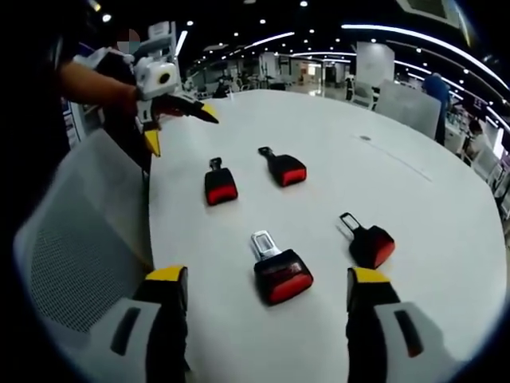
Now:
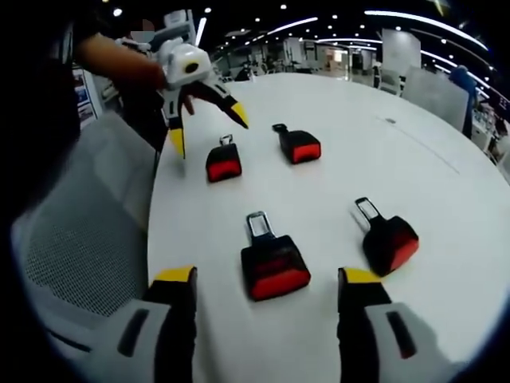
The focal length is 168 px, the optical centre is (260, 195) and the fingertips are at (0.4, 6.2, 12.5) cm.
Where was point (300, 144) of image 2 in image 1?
[289, 169]
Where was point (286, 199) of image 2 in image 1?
[280, 218]
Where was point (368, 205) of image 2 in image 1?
[350, 219]
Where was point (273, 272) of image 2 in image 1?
[283, 279]
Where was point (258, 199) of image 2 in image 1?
[255, 219]
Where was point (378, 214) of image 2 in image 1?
[359, 225]
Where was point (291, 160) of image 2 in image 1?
[280, 183]
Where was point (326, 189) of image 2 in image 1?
[313, 207]
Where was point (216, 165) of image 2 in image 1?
[214, 190]
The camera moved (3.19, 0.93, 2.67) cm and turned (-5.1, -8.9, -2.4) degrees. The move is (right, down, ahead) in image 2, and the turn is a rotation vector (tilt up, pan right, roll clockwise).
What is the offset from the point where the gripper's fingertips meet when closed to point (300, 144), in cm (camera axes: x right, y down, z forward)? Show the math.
In image 1: (289, 169)
Lens distortion: too large to triangulate
Depth ≈ 22.8 cm
Right of the camera ≈ 5.7 cm
Down from the camera ≈ -7.2 cm
From the fingertips = (right, down, depth) - fingertips = (5.7, -7.2, 22.8) - (0.4, 6.2, 12.5) = (5.3, -13.4, 10.3) cm
Between the fingers? no
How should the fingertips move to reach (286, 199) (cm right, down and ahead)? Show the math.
In image 1: (280, 218)
Lens distortion: small
With the camera's turn undone = (280, 218) rotated by (5.1, 8.9, 2.4) degrees = (306, 205)
Parallax in x = 306 - 286 = 20 px
Pixels from centre = 306 - 260 = 46 px
Depth = (focal length × move right - pixels from centre × move ahead) / parallax = (168 × 3.19 - 46 × 2.67) / 20 = (535.92 - 122.82) / 20 = 413.1 / 20 = 20.7 cm
Right of the camera = (x - centre x) × depth / focal length = (286 - 260) × 20.7 / 168 = 3.2 cm
Down from the camera = (y - centre y) × depth / focal length = (199 - 195) × 20.7 / 168 = 0.5 cm
From the fingertips = (right, down, depth) - fingertips = (3.2, 0.5, 20.7) - (0.4, 6.2, 12.5) = (2.8, -5.7, 8.2) cm
Between the fingers? no
